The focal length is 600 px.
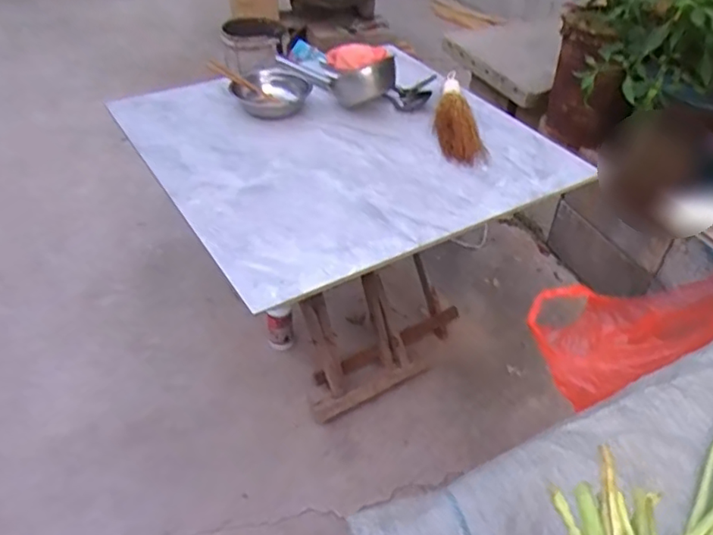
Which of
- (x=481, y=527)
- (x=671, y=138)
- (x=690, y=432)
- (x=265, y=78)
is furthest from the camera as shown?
(x=265, y=78)

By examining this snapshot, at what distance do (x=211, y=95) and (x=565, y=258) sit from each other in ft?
3.649

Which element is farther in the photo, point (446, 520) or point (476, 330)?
point (476, 330)

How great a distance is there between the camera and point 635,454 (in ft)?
1.580

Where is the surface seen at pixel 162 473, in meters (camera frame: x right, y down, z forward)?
(-0.405, 0.431, 1.289)

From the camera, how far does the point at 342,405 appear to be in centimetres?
135.7

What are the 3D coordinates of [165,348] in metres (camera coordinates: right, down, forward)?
(-0.465, 0.199, 1.502)

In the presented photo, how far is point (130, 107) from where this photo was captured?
1307mm

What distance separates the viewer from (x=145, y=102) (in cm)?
133.1

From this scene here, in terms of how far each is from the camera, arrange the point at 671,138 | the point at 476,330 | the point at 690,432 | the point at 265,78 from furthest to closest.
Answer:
1. the point at 476,330
2. the point at 265,78
3. the point at 671,138
4. the point at 690,432

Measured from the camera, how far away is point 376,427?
52.62 inches

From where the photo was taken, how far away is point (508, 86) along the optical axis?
184.7 centimetres

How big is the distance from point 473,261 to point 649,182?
2.040 feet

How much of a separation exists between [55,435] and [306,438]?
51.7 cm

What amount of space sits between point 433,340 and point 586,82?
73.1 cm

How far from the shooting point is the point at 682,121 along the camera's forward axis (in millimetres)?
1233

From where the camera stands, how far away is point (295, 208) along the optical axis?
3.611 ft

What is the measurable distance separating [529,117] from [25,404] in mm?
1690

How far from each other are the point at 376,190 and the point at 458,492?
75.8 centimetres

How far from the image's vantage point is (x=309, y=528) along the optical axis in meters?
1.170

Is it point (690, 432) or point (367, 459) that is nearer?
point (690, 432)

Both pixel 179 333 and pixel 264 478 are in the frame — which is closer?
pixel 264 478

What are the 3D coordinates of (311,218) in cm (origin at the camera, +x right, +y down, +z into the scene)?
(-8.0, -8.7, 107.4)
